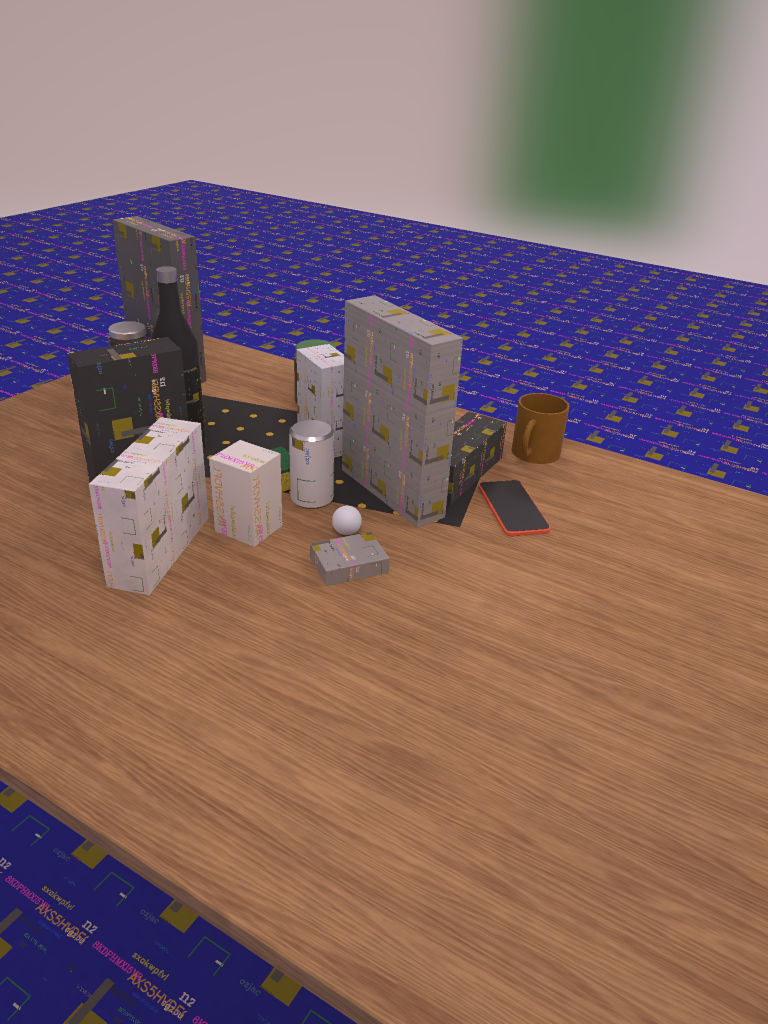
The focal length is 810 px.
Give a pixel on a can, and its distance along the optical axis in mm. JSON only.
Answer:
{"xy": [311, 463], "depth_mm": 1191}

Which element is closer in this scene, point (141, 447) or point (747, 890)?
point (747, 890)

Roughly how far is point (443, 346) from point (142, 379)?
437 millimetres

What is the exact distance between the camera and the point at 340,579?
1082 mm

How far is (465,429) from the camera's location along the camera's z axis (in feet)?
4.380

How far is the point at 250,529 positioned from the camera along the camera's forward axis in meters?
1.134

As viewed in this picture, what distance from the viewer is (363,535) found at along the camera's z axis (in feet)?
3.736

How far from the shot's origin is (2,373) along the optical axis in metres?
3.414

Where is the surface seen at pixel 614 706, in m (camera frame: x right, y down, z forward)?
(0.261, 0.220, 0.916)

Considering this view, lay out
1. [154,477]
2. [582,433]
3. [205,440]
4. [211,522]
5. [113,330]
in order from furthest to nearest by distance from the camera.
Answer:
[582,433] → [113,330] → [205,440] → [211,522] → [154,477]

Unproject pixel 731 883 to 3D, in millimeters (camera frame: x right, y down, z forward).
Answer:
(315, 337, 736)

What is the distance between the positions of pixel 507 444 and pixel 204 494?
1.845 feet

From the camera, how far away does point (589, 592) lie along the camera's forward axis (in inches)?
43.02

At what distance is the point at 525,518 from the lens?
4.028ft

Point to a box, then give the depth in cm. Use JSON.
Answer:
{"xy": [150, 504], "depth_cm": 100.8}

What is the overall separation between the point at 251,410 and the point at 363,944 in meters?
1.035

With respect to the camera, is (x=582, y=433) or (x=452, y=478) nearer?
(x=452, y=478)

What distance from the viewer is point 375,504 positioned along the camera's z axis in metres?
1.257

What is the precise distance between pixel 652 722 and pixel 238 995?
0.901m
